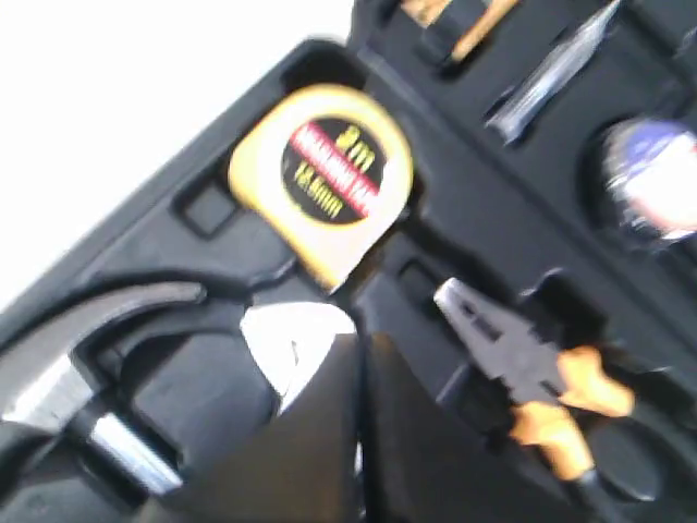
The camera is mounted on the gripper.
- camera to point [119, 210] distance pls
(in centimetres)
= 17.4
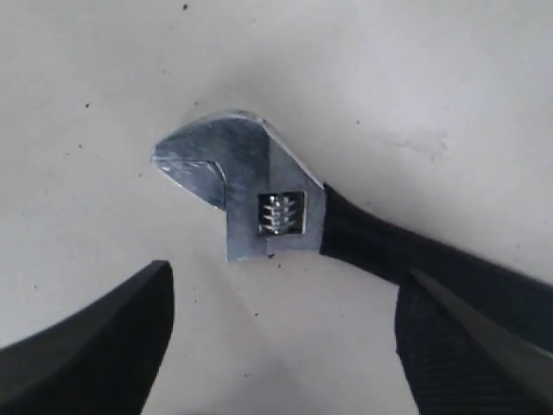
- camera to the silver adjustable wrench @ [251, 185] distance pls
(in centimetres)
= 14.2
